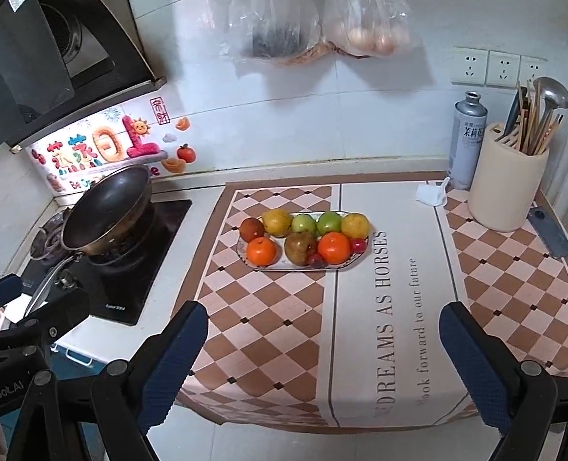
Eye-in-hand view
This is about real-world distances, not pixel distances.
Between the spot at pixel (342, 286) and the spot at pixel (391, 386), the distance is 21.1 cm.
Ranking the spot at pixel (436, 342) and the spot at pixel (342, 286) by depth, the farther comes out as the spot at pixel (342, 286).
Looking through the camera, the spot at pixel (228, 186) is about 86.1 cm away.
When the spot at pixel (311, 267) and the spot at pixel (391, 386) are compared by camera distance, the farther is the spot at pixel (311, 267).
